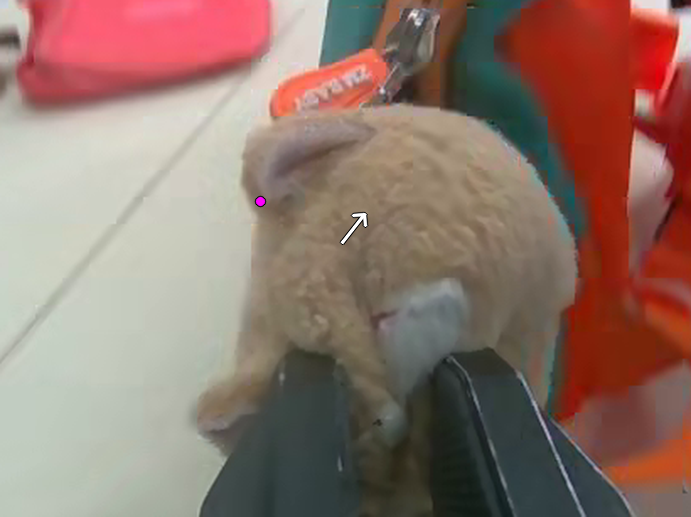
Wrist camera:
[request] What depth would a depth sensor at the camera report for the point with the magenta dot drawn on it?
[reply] 9.9cm.
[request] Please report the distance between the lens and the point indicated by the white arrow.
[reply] 9.1cm.
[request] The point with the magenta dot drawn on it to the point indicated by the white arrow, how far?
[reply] 1.7cm.
